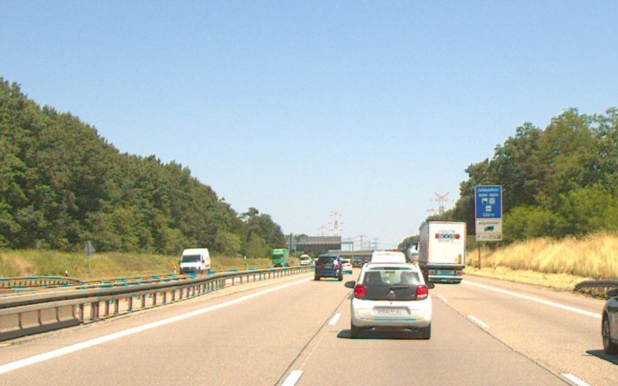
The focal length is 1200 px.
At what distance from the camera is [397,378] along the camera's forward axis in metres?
15.6

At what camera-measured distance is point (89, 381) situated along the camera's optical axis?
15265 mm

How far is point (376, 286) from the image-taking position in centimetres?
2242

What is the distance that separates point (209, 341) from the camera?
74.2ft

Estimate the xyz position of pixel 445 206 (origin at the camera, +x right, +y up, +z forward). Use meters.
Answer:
(8.95, -0.84, 78.70)

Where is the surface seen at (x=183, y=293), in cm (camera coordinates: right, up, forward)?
(-463, -354, 4485)

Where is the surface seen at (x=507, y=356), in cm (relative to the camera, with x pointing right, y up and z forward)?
(327, -258, 1960)

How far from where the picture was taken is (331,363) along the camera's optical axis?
713 inches

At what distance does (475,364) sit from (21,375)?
648cm

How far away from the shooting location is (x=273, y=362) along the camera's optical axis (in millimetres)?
18029

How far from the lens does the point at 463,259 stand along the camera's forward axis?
78.6 m

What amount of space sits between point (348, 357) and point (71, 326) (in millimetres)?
9486

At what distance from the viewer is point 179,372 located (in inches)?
643

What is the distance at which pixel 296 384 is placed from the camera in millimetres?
14736
